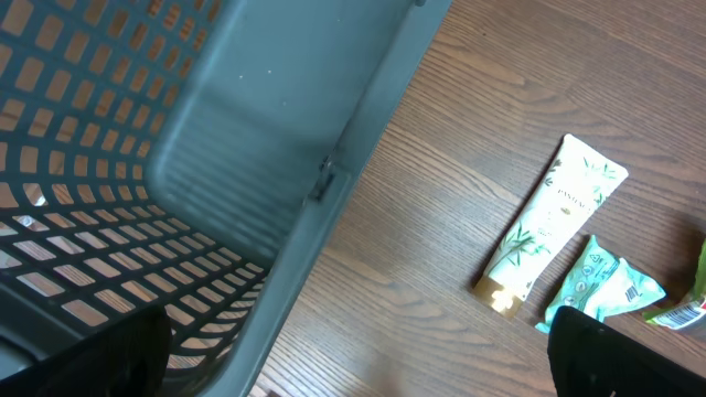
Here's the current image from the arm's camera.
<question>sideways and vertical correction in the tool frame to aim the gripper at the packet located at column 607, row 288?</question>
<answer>26.1 centimetres right, then 17.1 centimetres down</answer>
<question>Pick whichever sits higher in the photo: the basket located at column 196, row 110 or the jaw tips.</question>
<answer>The basket located at column 196, row 110</answer>
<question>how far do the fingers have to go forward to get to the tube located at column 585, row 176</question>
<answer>29.2 centimetres</answer>
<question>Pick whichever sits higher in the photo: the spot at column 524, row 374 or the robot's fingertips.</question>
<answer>The robot's fingertips</answer>
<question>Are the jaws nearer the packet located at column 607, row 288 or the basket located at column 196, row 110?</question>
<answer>The packet</answer>
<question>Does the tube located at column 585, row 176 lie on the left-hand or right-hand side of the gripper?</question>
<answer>Right</answer>
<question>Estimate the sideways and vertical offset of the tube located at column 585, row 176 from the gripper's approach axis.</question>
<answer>25.3 centimetres right, then 7.7 centimetres down</answer>
